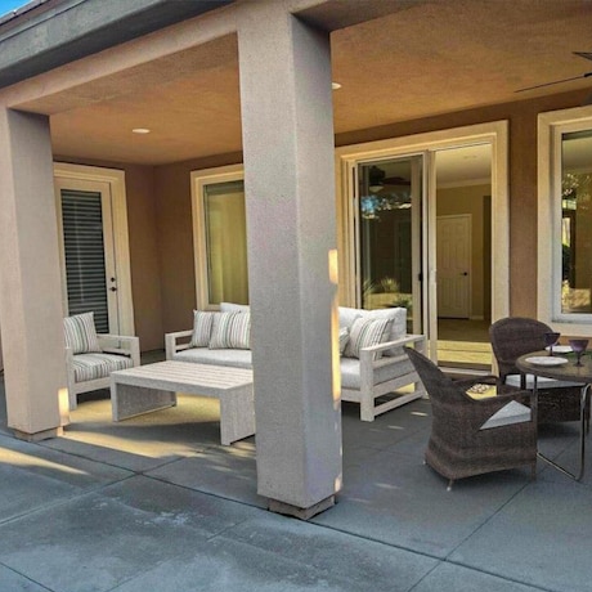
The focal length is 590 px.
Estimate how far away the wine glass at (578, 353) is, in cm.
347.3
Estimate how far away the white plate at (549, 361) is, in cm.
346.5
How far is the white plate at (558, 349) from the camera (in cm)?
381.6
